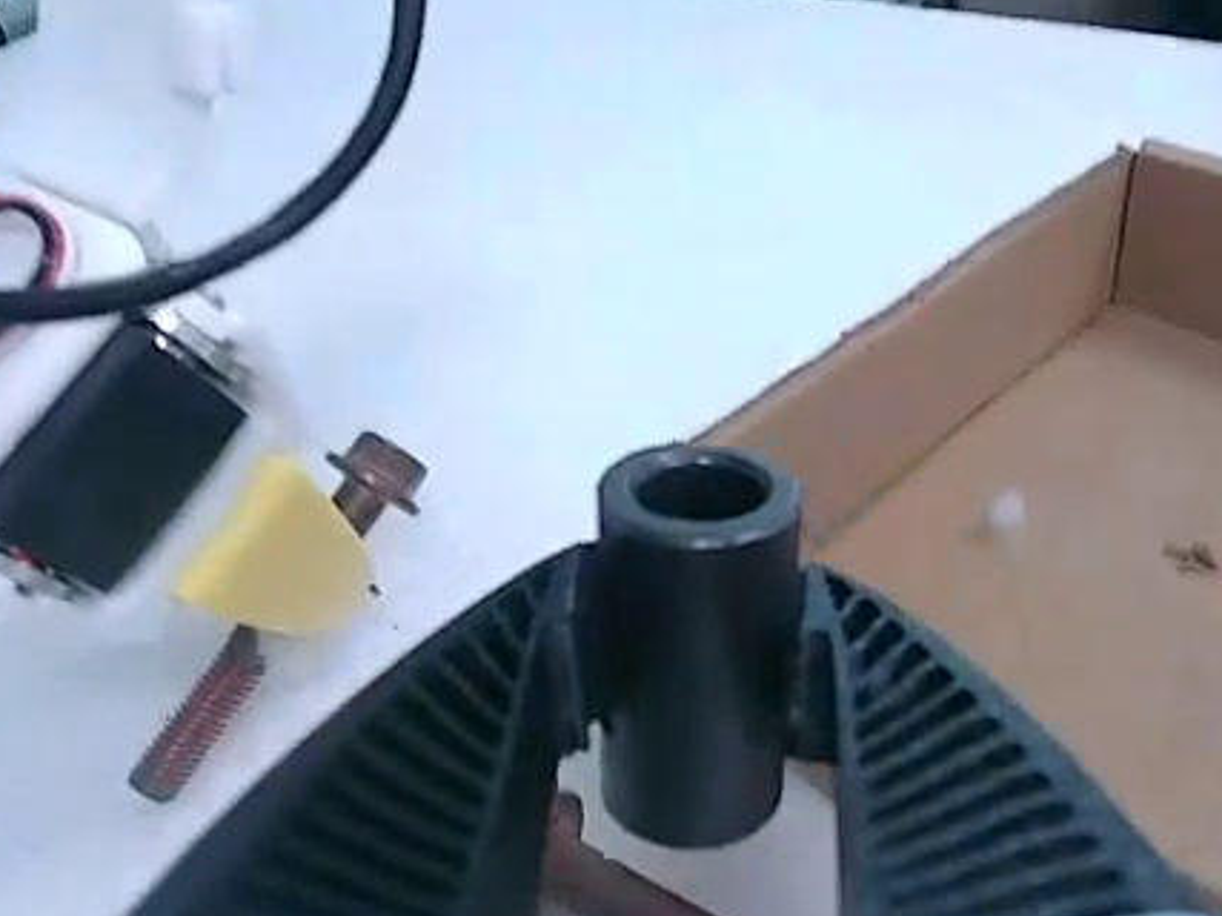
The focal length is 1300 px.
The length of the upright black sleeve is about four centimetres.
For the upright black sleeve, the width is two centimetres.
